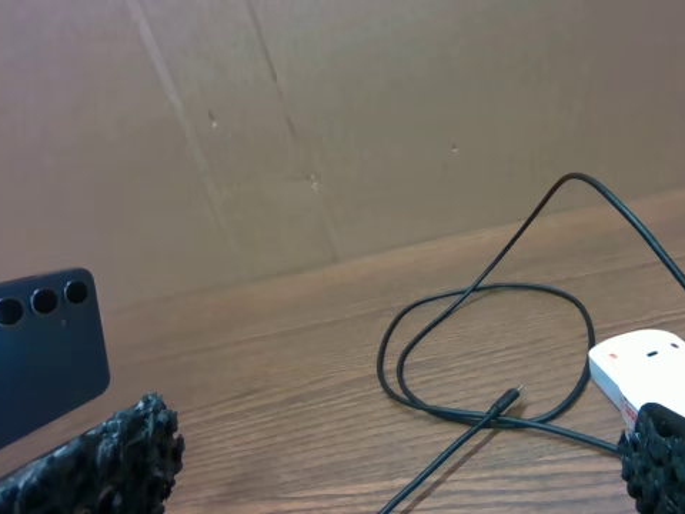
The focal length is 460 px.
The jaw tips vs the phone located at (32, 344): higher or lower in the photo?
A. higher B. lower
B. lower

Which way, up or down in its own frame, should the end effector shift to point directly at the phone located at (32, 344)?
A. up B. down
B. down

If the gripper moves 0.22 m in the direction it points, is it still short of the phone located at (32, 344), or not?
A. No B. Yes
A. No

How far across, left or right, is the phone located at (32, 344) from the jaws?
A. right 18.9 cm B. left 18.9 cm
B. left 18.9 cm

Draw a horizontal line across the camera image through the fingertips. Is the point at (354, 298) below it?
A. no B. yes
A. no

